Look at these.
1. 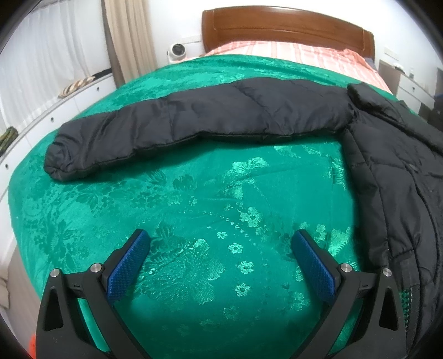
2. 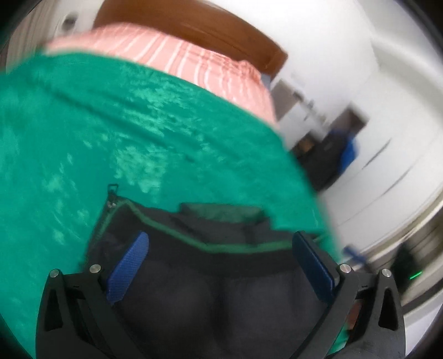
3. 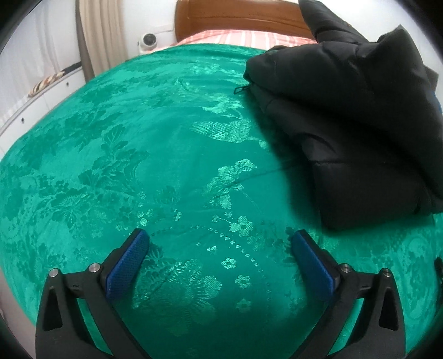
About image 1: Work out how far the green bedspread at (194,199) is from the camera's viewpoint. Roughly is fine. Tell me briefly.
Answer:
The green bedspread at (194,199) sits about 13 centimeters away.
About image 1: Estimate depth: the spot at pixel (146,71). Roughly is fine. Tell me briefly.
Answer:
Around 161 centimeters.
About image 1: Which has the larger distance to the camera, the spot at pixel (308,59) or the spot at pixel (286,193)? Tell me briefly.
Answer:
Looks like the spot at pixel (308,59).
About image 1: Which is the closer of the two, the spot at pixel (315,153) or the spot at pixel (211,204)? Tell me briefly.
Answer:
The spot at pixel (211,204), I think.
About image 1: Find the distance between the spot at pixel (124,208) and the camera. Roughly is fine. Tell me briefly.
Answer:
Looks like 12 centimeters.
